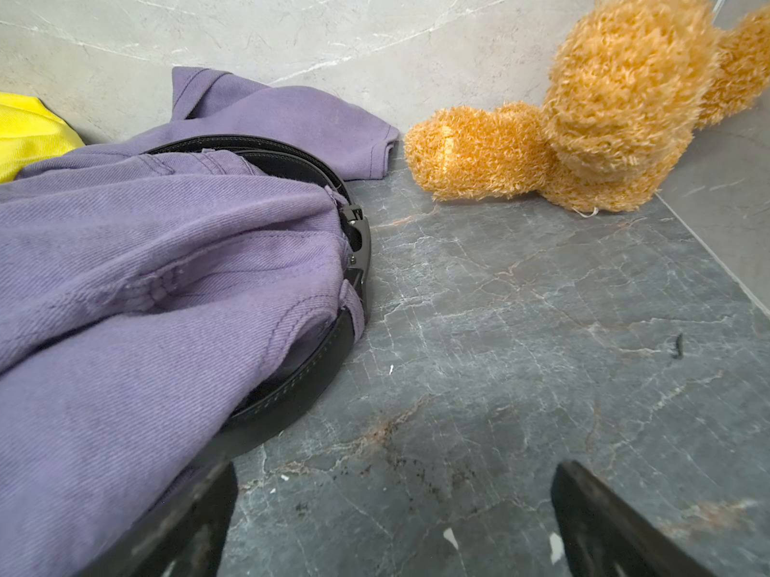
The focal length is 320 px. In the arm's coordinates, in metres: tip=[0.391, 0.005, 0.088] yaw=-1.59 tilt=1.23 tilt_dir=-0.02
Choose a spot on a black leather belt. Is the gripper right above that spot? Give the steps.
Black leather belt: pixel (279, 399)
Where the gripper would land: (403, 529)
Error right in the image ≈ -0.060 m
Error up in the image ≈ 0.043 m
Image right, in the arm's axes = (cos(yaw), sin(yaw)) = (cos(-1.59), sin(-1.59)) = (-0.019, -1.000)
Image up, in the arm's axes = (-sin(yaw), cos(yaw)) = (1.000, -0.019)
Move = error right × image right + error up × image up = -0.060 × (-0.019, -1.000) + 0.043 × (1.000, -0.019) = (0.044, 0.059) m
New position = tip + move = (0.391, 0.005) + (0.044, 0.059) = (0.435, 0.064) m
Distance to move = √(0.044² + 0.059²) = 0.074 m
Lined up (within 0.02 m)? 0.074 ≥ 0.02, so no
